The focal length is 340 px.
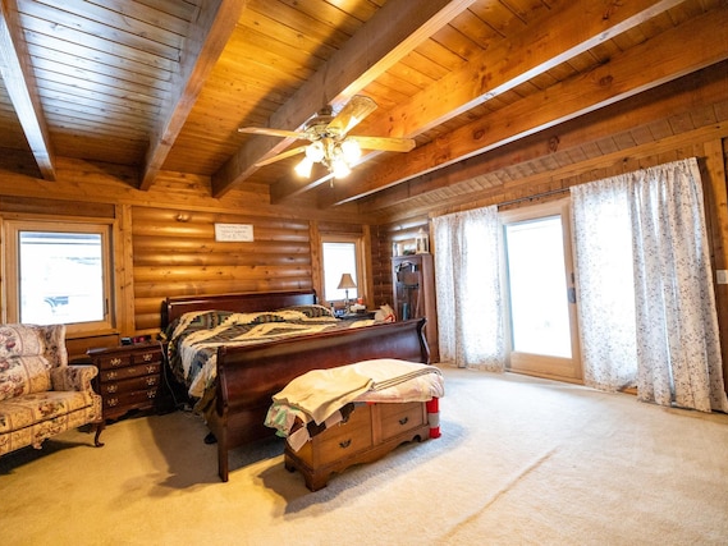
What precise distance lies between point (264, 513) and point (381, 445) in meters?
0.90

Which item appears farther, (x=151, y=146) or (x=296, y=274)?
(x=296, y=274)

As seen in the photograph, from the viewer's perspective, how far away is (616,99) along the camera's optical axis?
268 centimetres

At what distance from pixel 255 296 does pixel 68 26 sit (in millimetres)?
3457

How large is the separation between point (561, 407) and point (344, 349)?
217cm

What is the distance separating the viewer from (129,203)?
416 centimetres

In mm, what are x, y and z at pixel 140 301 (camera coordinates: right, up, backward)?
(-2767, -350, -4177)

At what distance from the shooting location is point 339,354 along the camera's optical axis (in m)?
3.03

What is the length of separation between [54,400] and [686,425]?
508cm

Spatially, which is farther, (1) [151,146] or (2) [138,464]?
(1) [151,146]

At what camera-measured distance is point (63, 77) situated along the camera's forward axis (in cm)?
244

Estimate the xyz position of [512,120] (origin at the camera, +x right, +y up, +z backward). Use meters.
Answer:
(1.36, 1.40, -3.20)

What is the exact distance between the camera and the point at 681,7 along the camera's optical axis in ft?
7.17

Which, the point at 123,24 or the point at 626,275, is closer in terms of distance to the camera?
the point at 123,24

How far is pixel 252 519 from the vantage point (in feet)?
6.37

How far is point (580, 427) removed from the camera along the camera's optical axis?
2917 millimetres

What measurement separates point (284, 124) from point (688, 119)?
354 cm

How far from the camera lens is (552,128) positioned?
3.66 metres

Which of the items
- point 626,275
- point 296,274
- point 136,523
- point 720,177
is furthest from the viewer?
point 296,274

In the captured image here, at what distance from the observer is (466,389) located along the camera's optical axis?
400cm

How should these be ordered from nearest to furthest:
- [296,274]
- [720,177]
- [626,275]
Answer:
1. [720,177]
2. [626,275]
3. [296,274]

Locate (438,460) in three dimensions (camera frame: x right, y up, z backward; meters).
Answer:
(0.53, -1.36, -2.49)

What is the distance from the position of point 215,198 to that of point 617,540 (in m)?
5.07
